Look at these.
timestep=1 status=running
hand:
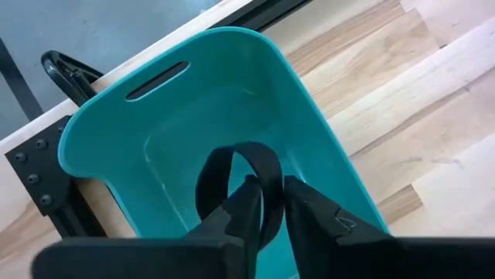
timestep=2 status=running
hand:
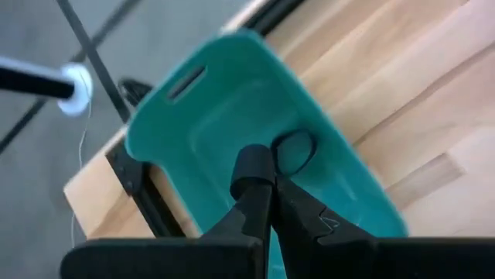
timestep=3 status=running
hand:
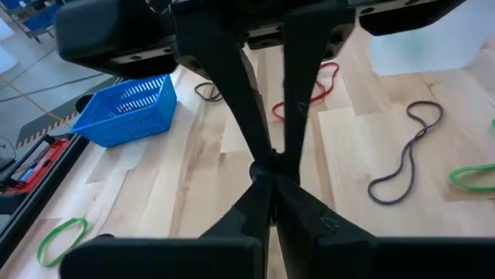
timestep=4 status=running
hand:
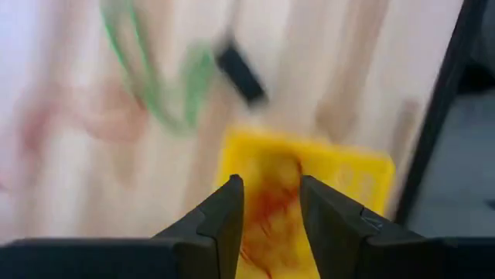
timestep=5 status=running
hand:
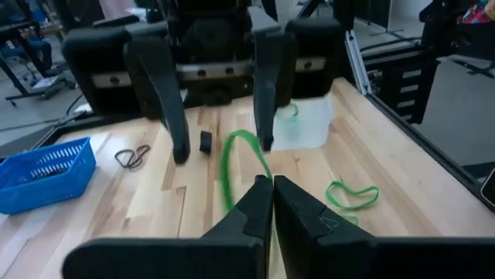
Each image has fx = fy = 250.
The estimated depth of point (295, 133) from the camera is 45.3cm.
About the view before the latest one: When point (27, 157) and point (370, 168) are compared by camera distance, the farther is point (27, 157).
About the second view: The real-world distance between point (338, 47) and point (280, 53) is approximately 5.5cm.
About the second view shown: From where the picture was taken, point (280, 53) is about 25.1cm away.
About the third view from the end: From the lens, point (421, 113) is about 27.6cm away.
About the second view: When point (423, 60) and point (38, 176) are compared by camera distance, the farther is point (38, 176).
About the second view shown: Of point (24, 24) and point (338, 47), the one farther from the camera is point (24, 24).
